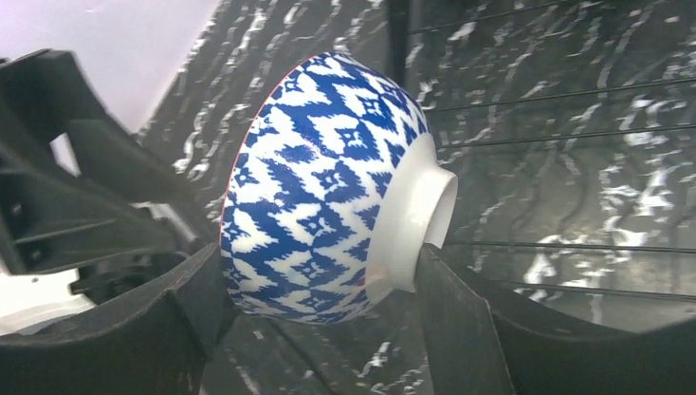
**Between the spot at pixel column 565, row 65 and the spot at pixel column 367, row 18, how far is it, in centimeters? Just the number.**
22.7

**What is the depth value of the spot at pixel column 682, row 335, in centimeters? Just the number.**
4.2

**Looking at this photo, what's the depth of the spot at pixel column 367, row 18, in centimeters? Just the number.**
49.1

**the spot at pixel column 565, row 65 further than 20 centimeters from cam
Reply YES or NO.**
YES

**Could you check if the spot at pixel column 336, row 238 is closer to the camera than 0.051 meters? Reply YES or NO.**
NO

